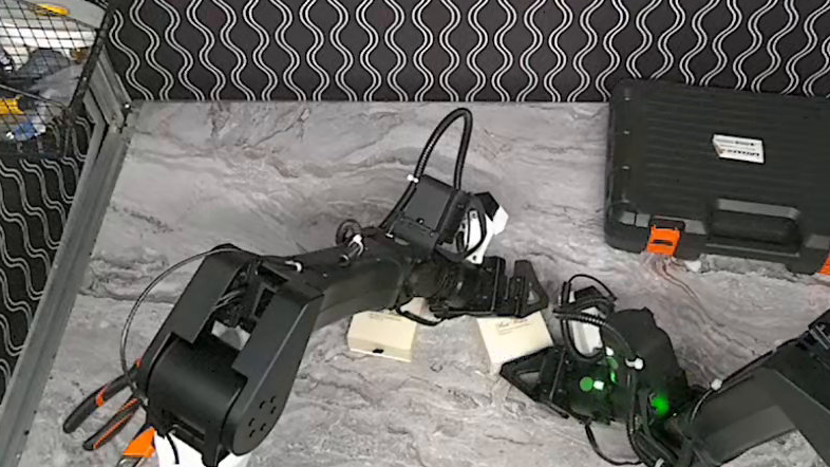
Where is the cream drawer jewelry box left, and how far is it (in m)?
(371, 332), 0.955 m
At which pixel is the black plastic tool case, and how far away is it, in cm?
(692, 172), 106.5 cm
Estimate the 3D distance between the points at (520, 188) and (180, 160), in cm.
50.5
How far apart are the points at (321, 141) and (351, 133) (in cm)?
4.6
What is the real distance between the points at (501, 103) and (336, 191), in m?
0.315
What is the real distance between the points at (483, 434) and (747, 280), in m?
0.411
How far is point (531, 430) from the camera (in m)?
0.911
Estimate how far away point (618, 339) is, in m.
0.742
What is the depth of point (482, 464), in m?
0.885
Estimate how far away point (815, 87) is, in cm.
124.5
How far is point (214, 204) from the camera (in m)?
1.120
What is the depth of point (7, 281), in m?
0.981
